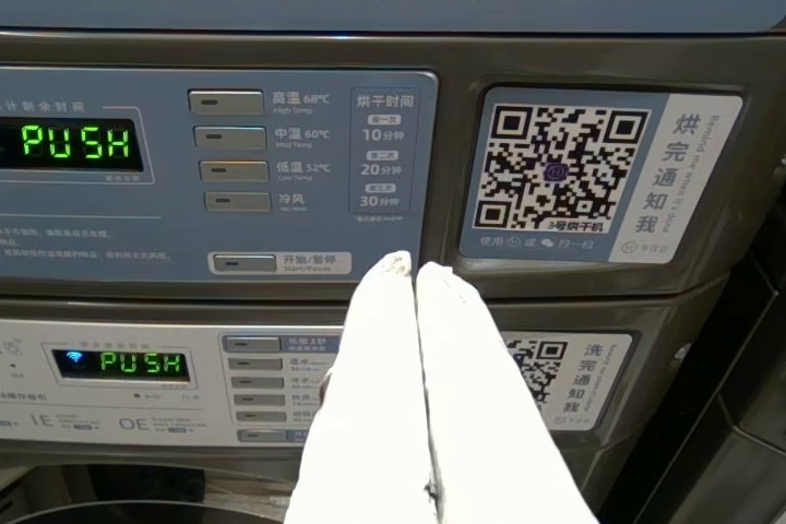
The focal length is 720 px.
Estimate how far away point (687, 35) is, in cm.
25.1
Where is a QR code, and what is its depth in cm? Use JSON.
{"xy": [562, 147], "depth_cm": 28.6}
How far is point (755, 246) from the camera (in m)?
0.422
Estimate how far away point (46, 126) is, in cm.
27.1
